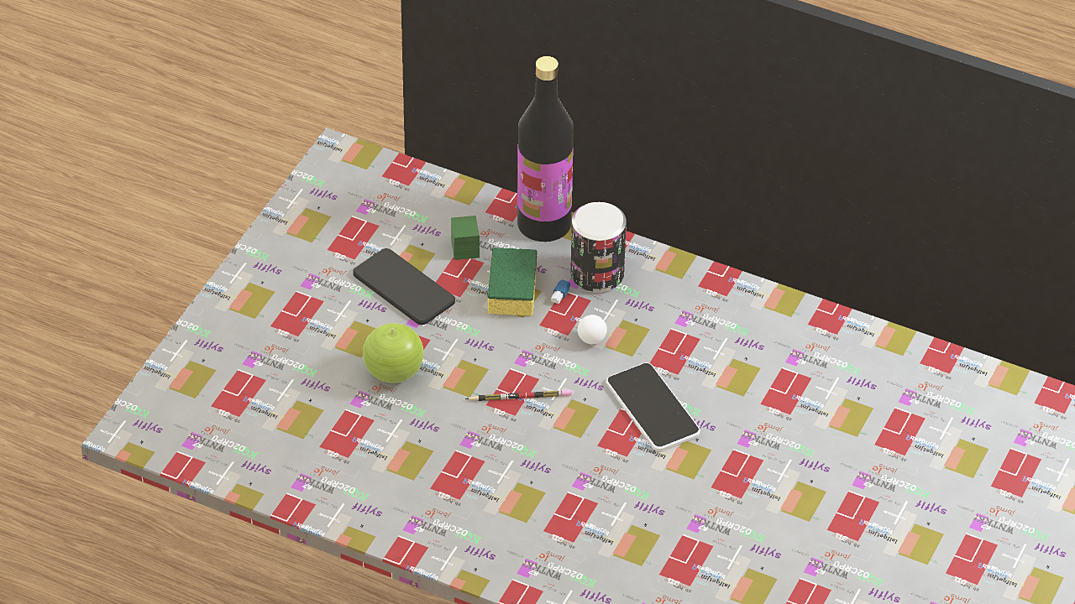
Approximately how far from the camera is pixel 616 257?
4741 mm

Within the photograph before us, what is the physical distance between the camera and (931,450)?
4.586 metres

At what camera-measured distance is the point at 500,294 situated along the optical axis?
472.6cm

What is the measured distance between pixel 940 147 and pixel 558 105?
55.8 cm

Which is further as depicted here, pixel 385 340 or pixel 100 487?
pixel 100 487

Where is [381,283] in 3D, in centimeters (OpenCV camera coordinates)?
(-21.5, -2.6, 477.9)

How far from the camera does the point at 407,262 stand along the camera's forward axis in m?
4.808

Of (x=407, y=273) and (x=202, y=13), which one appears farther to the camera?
(x=202, y=13)

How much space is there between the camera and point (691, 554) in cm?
445.8

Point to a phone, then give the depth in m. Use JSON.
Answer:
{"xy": [652, 407], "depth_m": 4.623}

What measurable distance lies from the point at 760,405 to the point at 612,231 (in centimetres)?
31.4

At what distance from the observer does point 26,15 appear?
249.08 inches

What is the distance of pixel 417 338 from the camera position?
4636mm

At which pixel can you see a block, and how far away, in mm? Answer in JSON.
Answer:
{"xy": [464, 237], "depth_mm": 4793}

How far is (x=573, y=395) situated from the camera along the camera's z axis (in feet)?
15.249

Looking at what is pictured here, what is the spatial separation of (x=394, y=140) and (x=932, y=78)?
1554 millimetres

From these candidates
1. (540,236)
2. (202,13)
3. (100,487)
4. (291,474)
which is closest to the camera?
(291,474)

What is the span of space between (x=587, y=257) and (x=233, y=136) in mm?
1522

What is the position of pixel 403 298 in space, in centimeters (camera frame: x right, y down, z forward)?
(-18.4, -0.5, 475.9)
